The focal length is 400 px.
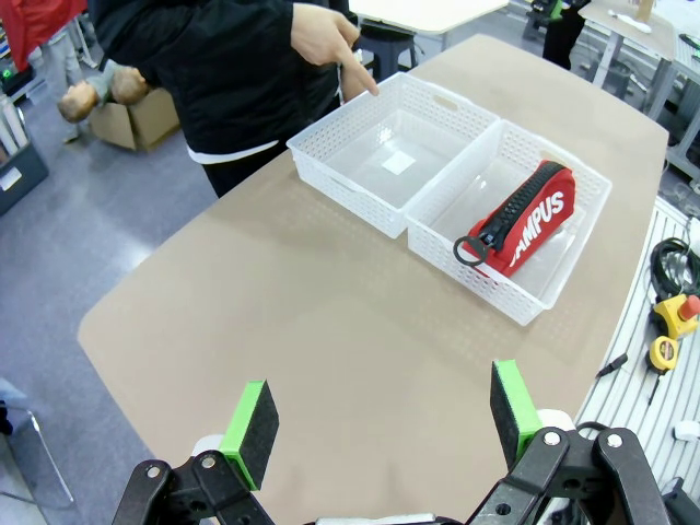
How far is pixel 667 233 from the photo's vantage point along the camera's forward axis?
72.9 cm

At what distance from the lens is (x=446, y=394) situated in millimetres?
438

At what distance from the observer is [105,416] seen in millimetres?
1275

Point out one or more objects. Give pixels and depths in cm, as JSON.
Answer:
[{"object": "baskets", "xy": [481, 287], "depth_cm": 48.5}]

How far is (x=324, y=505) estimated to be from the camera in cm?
37.1

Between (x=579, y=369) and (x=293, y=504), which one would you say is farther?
(x=579, y=369)

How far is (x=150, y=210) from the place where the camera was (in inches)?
73.21

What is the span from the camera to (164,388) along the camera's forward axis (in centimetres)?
44.2

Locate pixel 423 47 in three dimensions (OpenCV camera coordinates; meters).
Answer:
(0.531, -1.636, 2.584)

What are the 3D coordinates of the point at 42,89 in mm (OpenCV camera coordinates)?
(-3250, -1894, 2931)

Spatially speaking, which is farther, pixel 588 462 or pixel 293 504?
pixel 293 504

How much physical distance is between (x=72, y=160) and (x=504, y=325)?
9.291 ft

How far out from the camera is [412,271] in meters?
0.529

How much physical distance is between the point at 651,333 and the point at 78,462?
6.061 ft

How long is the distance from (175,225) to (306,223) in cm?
145.9

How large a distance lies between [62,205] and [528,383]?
8.307 ft

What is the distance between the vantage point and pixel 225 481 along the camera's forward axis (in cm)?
8.8

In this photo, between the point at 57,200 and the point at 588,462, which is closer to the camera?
the point at 588,462
